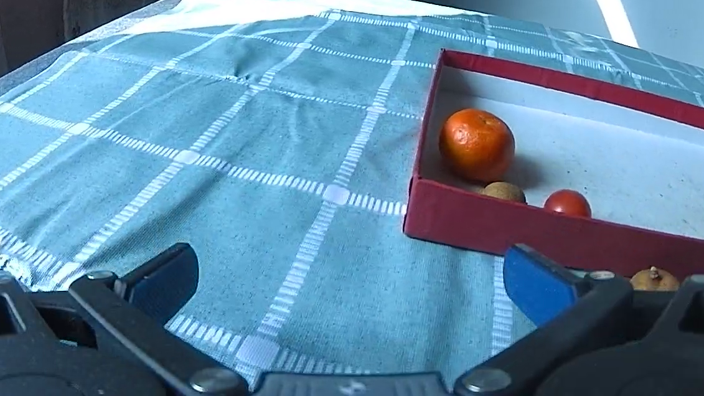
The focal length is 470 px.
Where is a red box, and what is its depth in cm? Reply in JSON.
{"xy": [677, 180], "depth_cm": 28.2}
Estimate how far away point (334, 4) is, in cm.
59.2
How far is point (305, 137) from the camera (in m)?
0.294
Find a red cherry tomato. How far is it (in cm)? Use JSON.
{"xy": [574, 200], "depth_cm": 21.5}
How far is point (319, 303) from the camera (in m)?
0.181
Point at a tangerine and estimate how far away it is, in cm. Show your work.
Pixel: (477, 141)
Opposite edges: (440, 133), (513, 157)
Size in pixels = √((513 − 440)² + (157 − 133)²) = 77 px
Physical size ≈ 4.4 cm
Distance = focal length × physical size ÷ size in pixels = 470 × 4.4 ÷ 77 = 26.9 cm
